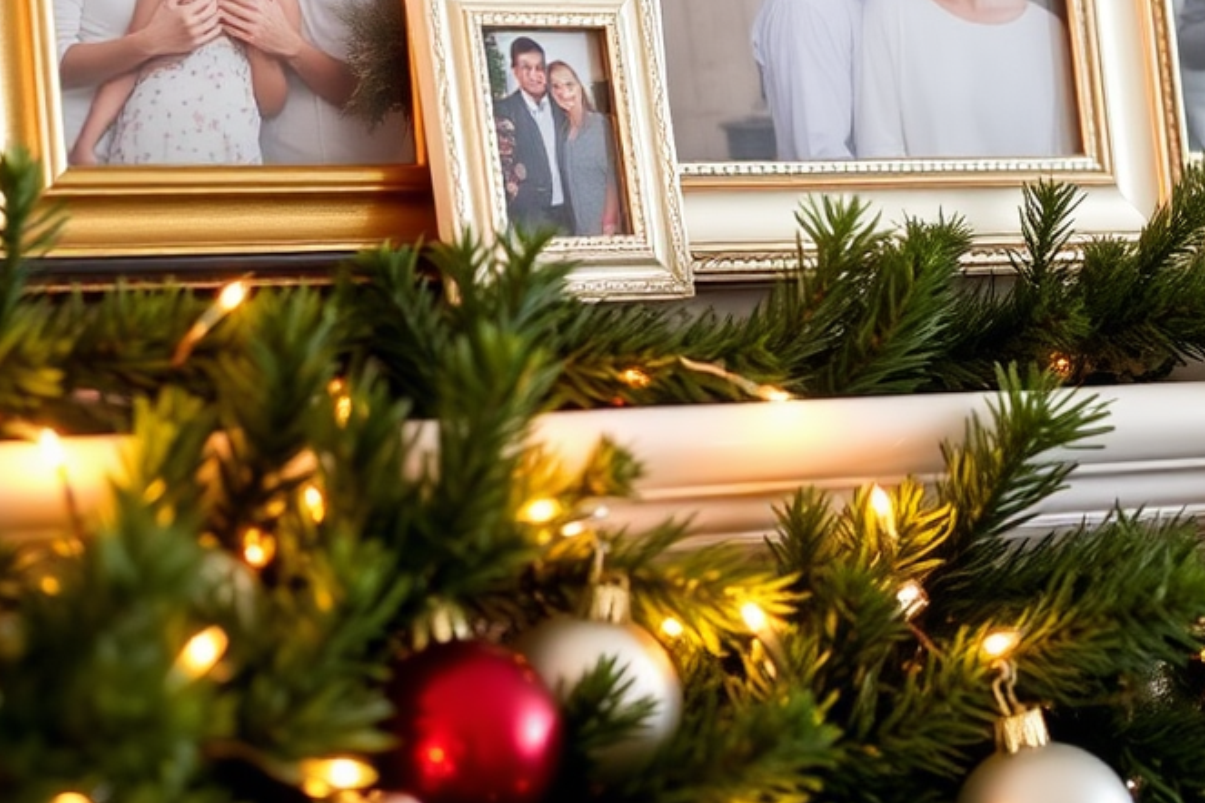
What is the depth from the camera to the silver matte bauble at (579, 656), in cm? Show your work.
Opposite edges: (552, 618), (672, 736)
Real size across the line of sight: about 5.5 cm
Size in the image = sqrt((672 - 552)^2 + (736 - 618)^2) = 168 px
Focal length: about 2270 px
Depth = focal length * real size / size in the image = 2270 * 5.5 / 168 = 74.3 cm
